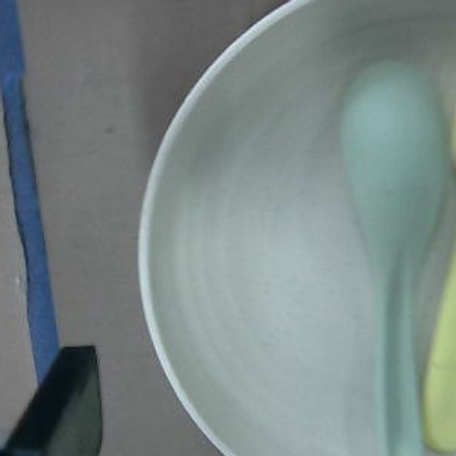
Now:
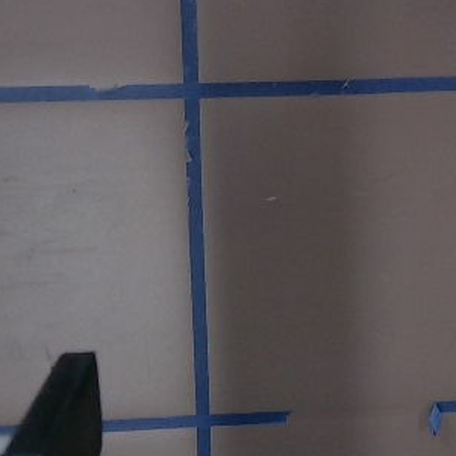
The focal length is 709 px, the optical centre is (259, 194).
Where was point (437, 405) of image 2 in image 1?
out of view
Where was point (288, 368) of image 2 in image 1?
out of view
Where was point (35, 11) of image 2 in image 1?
out of view
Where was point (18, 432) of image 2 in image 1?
on the gripper
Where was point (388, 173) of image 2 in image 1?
out of view
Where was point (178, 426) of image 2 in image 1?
out of view
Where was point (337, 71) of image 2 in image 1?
out of view
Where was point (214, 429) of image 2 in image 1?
out of view
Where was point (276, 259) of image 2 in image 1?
out of view
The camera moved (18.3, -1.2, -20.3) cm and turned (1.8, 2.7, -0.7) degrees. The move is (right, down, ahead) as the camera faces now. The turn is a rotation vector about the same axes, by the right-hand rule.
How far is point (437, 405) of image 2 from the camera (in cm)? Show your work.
Same point in image 1: out of view, so can't triangulate
Estimated depth ≈ 51.8 cm
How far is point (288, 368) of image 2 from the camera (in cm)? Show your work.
Same point in image 1: out of view, so can't triangulate
Estimated depth ≈ 50.1 cm
